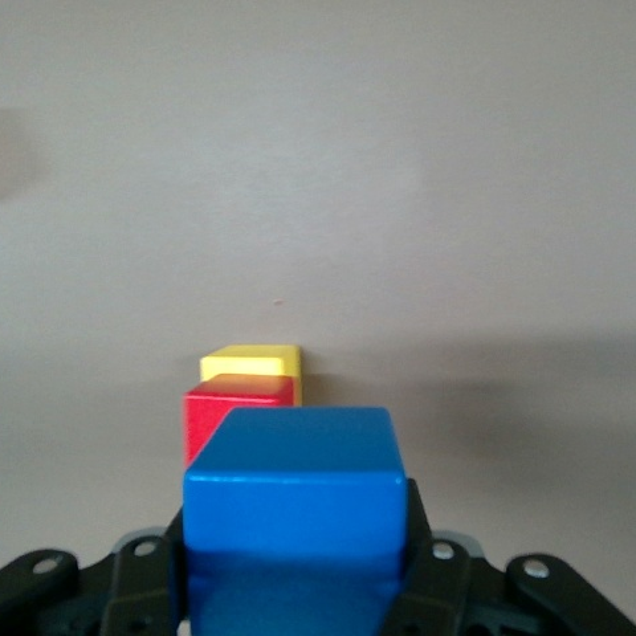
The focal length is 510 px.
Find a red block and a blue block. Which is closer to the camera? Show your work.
Red block: pixel (216, 396), depth ~ 26.3 cm
Blue block: pixel (302, 484), depth ~ 11.1 cm
Comparison: 11.1 < 26.3
Closer: blue block
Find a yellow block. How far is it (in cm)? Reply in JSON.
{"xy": [237, 358], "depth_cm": 30.9}
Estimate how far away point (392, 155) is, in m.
0.328
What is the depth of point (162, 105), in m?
0.342
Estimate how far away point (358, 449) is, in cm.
12.6
